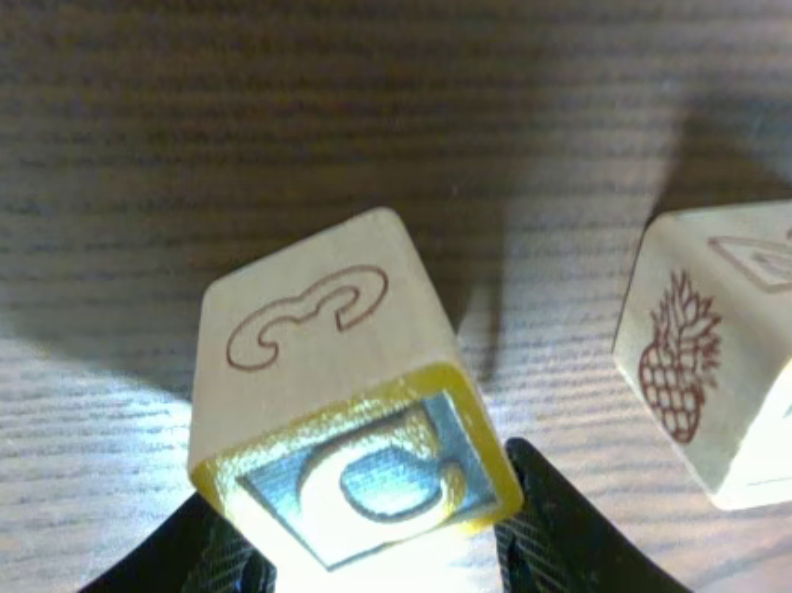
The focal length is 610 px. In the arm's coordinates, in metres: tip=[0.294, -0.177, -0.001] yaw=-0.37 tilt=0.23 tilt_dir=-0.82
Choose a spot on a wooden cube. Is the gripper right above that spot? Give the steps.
Wooden cube: at (789, 350)
Spot straight below the gripper: (364, 425)
Error right in the image: about 0.042 m
Error up in the image: about 0.036 m
Image right, in the arm's axes = (cos(yaw), sin(yaw)) = (cos(-0.37), sin(-0.37)) = (0.932, -0.362)
Image up, in the arm's axes = (-sin(yaw), cos(yaw)) = (0.362, 0.932)
Move = error right * image right + error up * image up = 0.042 * (0.932, -0.362) + 0.036 * (0.362, 0.932) = (0.052, 0.018) m
Goal = tip + move = (0.294, -0.177) + (0.052, 0.018) = (0.346, -0.159) m
Length of the move = sqrt(0.052^2 + 0.018^2) = 0.055 m
Lined up (within 0.02 m)? 0.055 >= 0.02, so no
